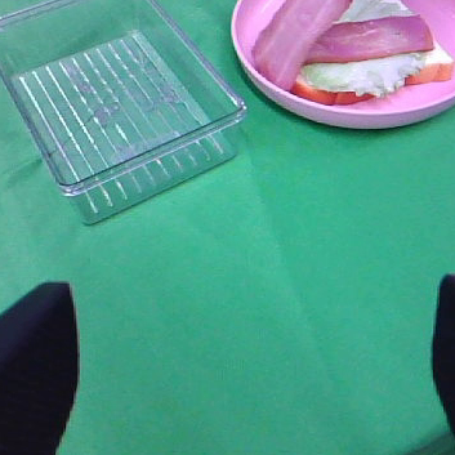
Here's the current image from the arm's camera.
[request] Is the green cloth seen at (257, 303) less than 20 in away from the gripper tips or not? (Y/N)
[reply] Y
